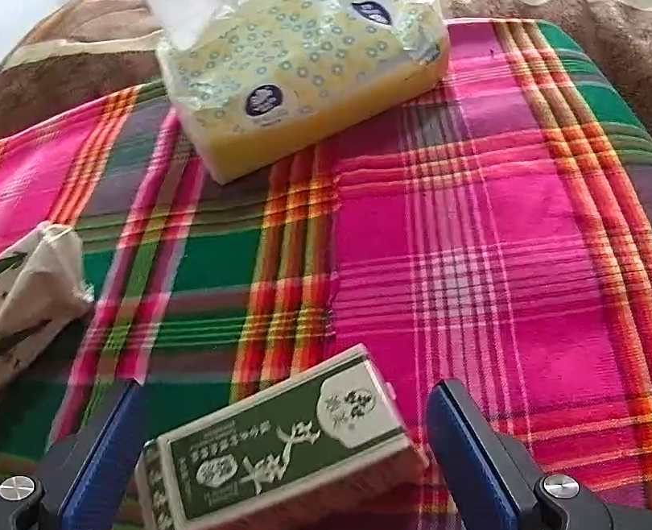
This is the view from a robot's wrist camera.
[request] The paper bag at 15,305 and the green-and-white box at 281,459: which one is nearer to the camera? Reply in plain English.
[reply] Going with the green-and-white box.
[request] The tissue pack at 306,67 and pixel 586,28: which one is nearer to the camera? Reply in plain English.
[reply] Going with the tissue pack at 306,67.
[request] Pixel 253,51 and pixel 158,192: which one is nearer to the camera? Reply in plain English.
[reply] Going with pixel 253,51.
